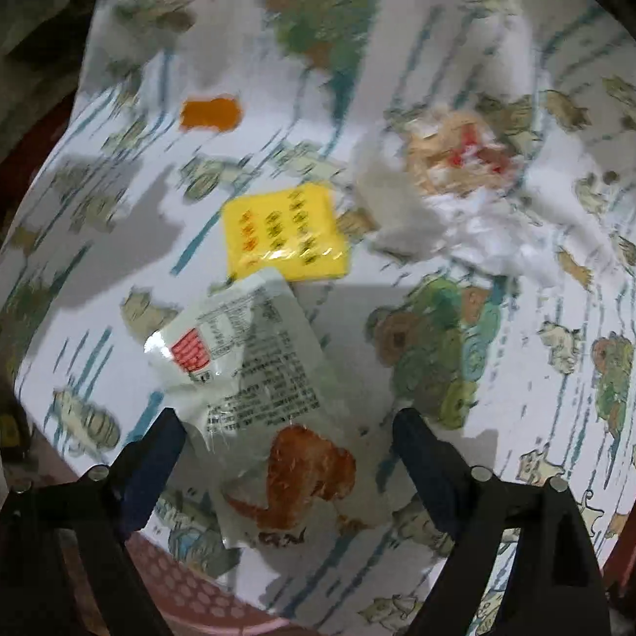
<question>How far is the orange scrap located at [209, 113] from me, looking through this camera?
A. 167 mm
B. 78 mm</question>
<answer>A</answer>
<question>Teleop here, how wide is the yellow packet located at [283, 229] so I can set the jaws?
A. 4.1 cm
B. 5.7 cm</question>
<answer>B</answer>
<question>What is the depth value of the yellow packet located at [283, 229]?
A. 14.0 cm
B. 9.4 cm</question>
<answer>A</answer>
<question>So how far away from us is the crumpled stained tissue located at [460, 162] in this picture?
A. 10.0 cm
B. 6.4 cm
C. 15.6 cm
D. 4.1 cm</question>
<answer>A</answer>
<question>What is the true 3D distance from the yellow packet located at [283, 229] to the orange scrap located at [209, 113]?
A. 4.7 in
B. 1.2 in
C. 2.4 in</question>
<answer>A</answer>
